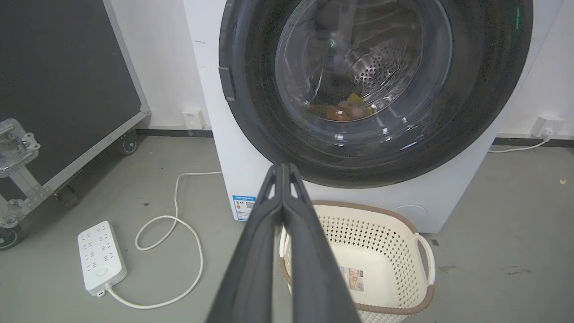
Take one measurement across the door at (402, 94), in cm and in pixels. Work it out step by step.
Actual size: about 48.5 cm
Endpoints: (224, 94), (510, 94)
Size in pixels = 510 - 224 = 286 px
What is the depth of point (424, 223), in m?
0.602
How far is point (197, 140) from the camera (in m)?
1.177
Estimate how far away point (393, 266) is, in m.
0.557
